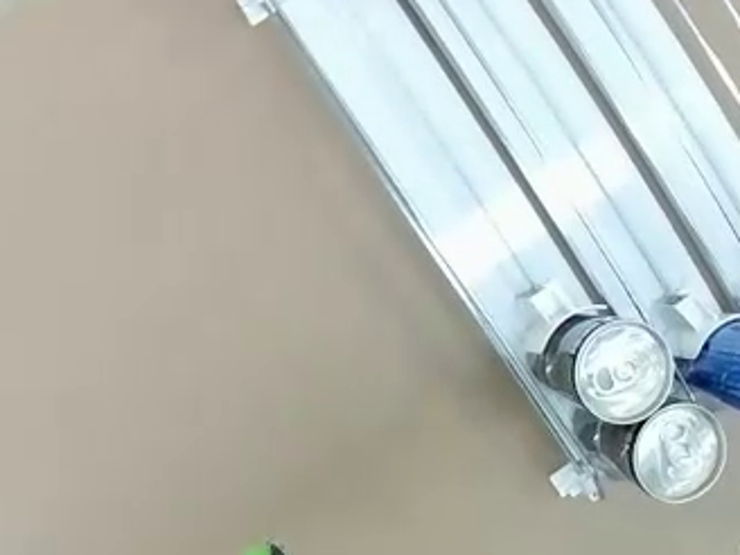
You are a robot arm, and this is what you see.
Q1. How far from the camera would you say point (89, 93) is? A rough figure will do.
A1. Approx. 20 inches.

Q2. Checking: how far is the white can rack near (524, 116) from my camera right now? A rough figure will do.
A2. Approx. 20 inches.

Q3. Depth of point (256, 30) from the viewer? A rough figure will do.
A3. Approx. 20 inches.

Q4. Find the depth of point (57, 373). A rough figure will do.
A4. Approx. 20 inches.

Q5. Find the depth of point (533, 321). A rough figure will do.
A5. Approx. 20 inches.

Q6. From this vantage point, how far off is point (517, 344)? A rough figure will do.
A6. Approx. 20 inches.

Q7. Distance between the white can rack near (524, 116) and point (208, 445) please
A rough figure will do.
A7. Approx. 11 inches.

